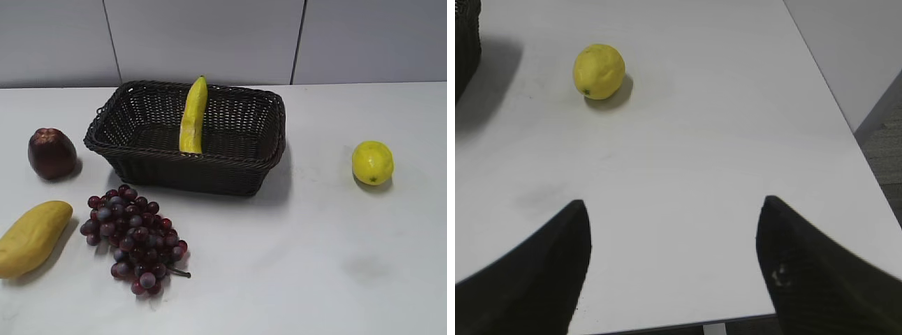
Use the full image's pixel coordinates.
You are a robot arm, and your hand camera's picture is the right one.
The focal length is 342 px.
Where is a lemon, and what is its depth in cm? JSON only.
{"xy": [599, 72], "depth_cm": 39.1}
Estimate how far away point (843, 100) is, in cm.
42.0
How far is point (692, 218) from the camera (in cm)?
33.6
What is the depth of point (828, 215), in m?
0.339
